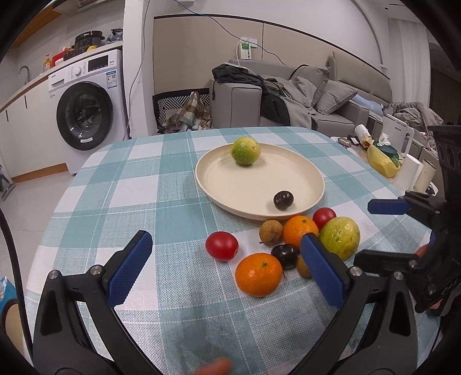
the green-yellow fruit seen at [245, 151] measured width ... 49 millimeters
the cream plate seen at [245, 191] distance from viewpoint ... 253 millimeters
